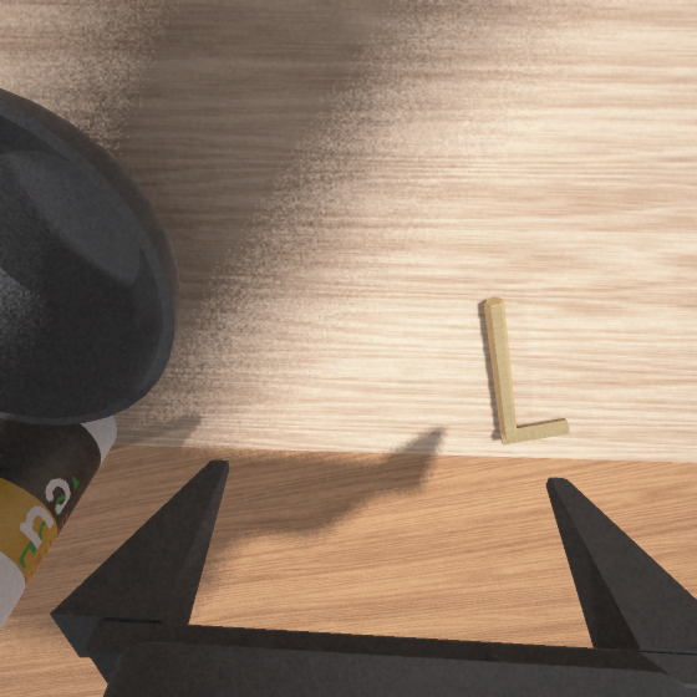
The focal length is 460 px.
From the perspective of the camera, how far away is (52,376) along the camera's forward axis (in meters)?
0.15

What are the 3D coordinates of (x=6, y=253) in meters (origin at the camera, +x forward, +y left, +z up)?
(0.149, 0.111, 0.031)

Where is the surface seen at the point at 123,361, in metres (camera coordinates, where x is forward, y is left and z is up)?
(0.151, 0.074, -0.004)

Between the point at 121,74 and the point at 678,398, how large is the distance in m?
0.22

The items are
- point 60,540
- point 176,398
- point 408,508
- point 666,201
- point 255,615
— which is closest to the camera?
point 666,201

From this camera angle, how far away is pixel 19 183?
0.14 m

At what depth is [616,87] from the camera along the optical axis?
121 millimetres

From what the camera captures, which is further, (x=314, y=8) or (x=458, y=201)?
(x=458, y=201)

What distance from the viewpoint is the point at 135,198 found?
4.26 inches

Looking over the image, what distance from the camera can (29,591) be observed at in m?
0.28

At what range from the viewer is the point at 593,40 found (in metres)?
0.12

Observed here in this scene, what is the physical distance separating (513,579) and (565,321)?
172 millimetres

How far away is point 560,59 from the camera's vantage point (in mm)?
118

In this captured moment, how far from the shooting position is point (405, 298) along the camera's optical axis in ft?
0.52

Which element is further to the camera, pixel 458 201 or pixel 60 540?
pixel 60 540

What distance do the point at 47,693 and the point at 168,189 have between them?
17.86 inches

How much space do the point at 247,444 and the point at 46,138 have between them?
0.14 m
